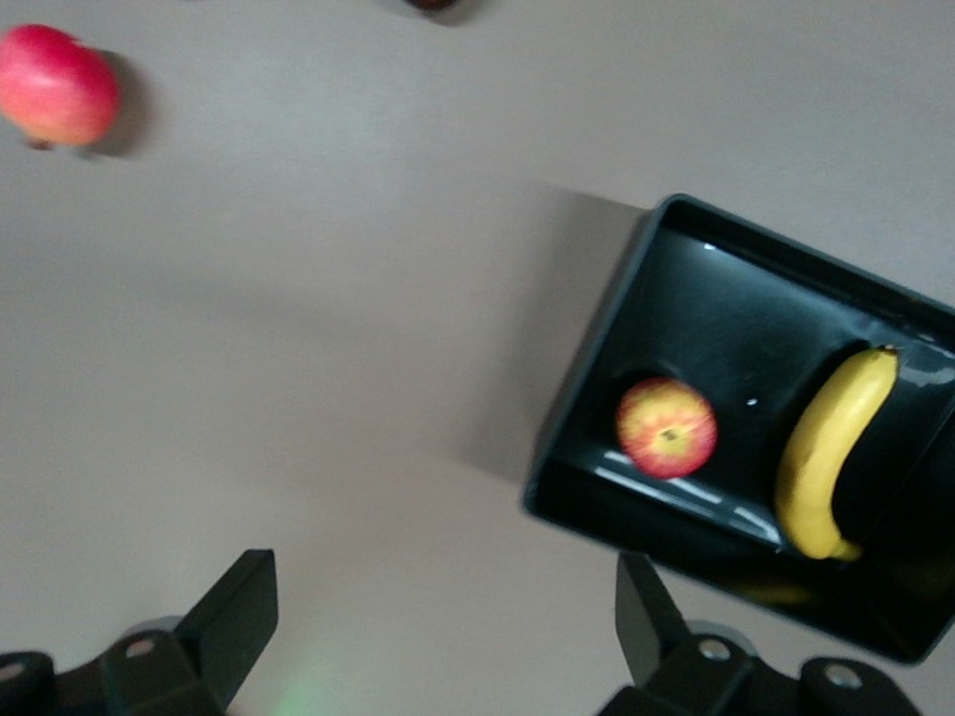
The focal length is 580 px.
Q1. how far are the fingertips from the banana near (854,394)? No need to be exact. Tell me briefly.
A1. Measured from the fingertips, the banana is 405 millimetres away.

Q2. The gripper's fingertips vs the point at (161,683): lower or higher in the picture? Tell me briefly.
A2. In the picture, the gripper's fingertips appear higher than the point at (161,683).

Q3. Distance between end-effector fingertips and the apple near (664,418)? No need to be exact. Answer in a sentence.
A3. The distance from the fingertips to the apple near (664,418) is 301 millimetres.

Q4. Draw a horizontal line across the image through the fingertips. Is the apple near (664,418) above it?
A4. Yes.

